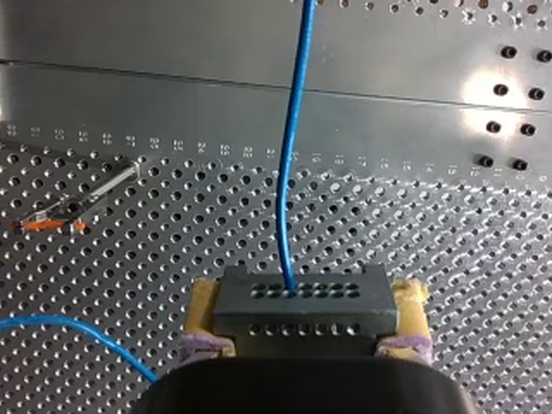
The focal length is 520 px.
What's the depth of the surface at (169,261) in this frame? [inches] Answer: Around 19 in.
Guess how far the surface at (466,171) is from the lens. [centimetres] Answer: Maybe 45 cm.
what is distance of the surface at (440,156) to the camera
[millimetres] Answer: It's roughly 447 mm from the lens.
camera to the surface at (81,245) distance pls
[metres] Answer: About 0.48 m from the camera.
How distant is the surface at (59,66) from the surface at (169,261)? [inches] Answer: That's roughly 7 in.
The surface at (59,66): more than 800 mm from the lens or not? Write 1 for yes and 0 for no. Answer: 0
